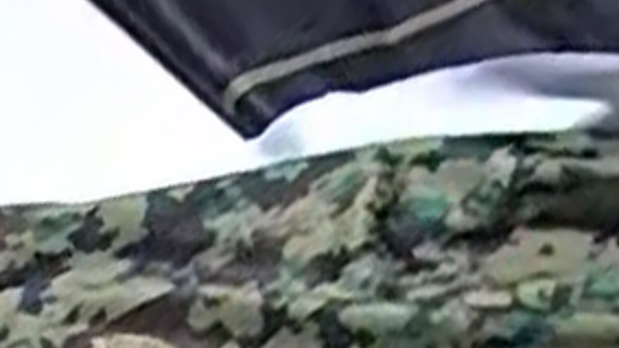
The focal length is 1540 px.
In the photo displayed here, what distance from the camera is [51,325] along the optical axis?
1.432 feet

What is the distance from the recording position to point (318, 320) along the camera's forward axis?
1.401ft

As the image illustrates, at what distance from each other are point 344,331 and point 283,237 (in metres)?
0.047

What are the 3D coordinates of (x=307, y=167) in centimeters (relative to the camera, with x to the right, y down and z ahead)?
(-0.1, -0.2, 47.5)

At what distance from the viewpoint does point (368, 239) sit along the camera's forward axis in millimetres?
459

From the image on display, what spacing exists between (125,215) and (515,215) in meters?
0.116

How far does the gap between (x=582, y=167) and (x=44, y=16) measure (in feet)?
1.771

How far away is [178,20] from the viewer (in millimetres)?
532

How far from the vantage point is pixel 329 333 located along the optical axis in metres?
0.427

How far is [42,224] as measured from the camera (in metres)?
0.457

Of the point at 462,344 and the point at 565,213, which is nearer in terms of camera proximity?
the point at 462,344

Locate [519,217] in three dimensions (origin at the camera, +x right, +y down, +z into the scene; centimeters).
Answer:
(6.2, 1.3, 46.8)

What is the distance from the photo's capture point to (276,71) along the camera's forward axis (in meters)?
0.531

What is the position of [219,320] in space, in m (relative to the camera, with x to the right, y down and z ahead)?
(-0.025, 0.041, 0.430)

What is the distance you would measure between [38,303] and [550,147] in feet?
0.542

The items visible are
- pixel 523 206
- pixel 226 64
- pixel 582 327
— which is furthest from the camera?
pixel 226 64

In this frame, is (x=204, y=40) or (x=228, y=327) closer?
(x=228, y=327)

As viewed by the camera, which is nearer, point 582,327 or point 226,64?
point 582,327

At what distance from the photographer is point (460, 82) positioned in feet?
1.654

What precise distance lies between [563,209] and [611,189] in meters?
0.016

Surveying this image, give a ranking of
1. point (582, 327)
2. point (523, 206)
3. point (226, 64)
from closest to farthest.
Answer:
1. point (582, 327)
2. point (523, 206)
3. point (226, 64)

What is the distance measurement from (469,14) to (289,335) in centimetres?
19.1

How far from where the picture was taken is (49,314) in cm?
44.0
